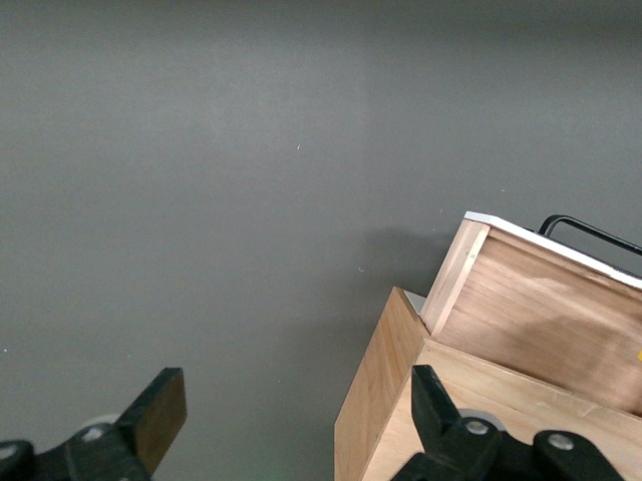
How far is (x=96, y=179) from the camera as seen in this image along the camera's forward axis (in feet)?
1.859

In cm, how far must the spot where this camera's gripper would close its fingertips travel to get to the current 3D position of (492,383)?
29.3

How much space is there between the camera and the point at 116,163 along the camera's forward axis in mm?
562

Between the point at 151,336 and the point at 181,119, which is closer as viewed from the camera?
the point at 181,119

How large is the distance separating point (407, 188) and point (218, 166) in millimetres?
275

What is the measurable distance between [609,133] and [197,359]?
694 millimetres

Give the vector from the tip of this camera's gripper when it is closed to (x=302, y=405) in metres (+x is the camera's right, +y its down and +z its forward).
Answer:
(-0.024, 0.195, 0.456)

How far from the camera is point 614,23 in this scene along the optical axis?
20.43 inches

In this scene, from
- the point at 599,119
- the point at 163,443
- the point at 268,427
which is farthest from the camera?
the point at 268,427

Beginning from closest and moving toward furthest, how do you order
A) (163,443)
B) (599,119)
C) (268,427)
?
(163,443) < (599,119) < (268,427)

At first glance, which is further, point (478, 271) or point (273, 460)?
point (273, 460)

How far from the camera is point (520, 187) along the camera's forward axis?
0.559 meters

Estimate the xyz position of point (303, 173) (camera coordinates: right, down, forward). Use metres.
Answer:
(-0.030, -0.102, 0.560)

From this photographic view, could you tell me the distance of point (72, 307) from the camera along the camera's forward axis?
599 millimetres

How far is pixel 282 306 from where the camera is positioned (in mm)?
593

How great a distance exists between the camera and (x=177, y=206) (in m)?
0.571

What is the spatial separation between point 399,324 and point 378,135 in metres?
0.262

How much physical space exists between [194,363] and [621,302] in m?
0.591

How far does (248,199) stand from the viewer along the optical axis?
0.568m

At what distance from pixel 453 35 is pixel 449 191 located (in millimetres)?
212

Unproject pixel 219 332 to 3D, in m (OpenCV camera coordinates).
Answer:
(-0.163, 0.136, 0.602)

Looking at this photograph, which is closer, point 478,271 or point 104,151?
point 478,271

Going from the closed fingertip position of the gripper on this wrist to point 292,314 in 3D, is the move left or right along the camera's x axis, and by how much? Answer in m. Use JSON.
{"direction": "left", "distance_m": 0.038}

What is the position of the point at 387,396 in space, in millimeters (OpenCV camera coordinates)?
(71, 169, 431)

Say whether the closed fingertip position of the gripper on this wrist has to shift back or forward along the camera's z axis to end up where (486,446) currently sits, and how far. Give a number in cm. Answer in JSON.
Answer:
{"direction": "back", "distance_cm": 6.7}

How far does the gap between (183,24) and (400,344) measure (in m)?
0.512

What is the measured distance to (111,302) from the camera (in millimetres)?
597
